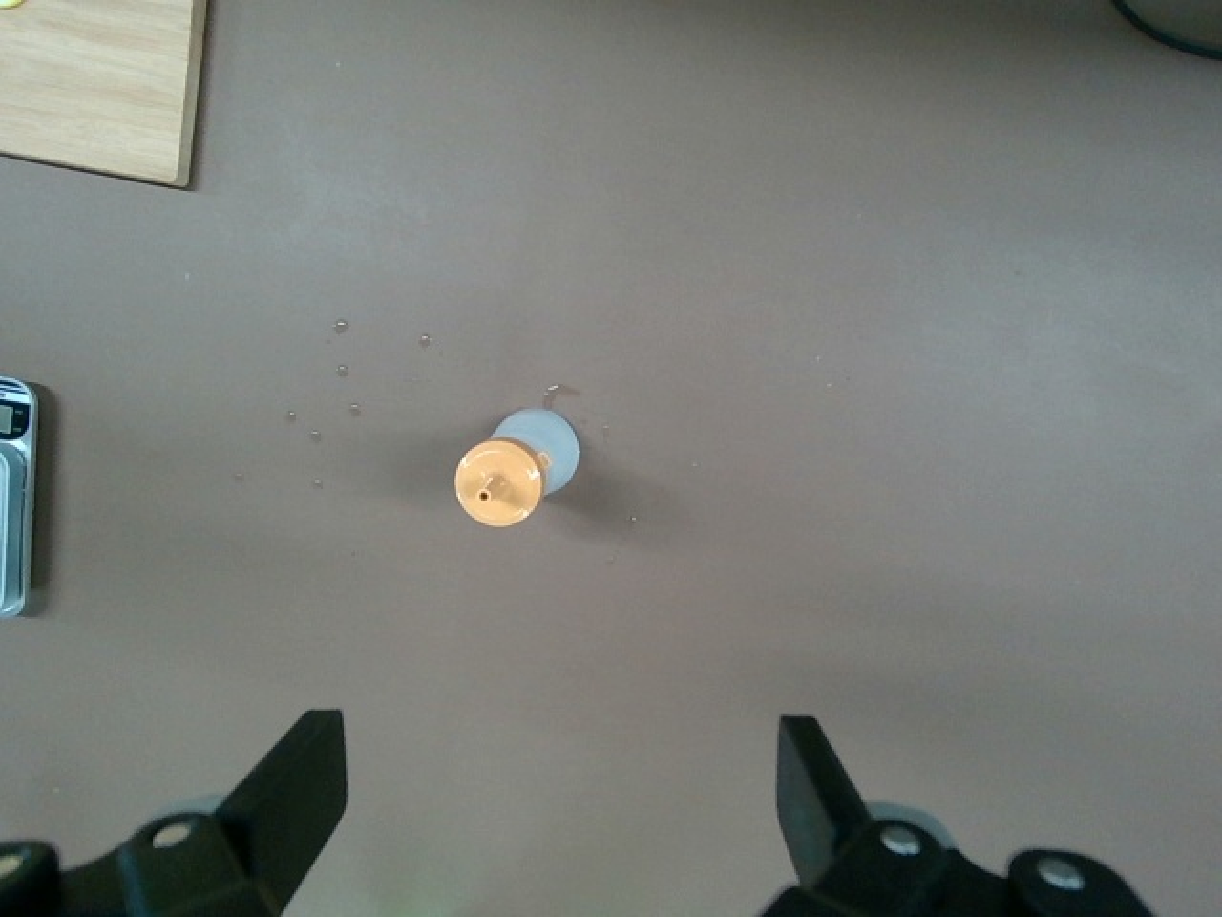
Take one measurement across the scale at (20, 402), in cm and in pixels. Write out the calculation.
Real size ≈ 19.6 cm
Edge pixels: (18, 381), (18, 614)
Size in the image = 614 - 381 = 233 px
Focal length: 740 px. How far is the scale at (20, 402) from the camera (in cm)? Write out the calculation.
Depth = focal length * real size / size in the image = 740 * 19.6 / 233 = 62.2 cm
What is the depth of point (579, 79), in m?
0.565
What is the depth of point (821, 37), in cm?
55.4
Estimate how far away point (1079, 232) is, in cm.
56.7
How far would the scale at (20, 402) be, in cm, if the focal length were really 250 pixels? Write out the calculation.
Depth = focal length * real size / size in the image = 250 * 19.6 / 233 = 21.0 cm
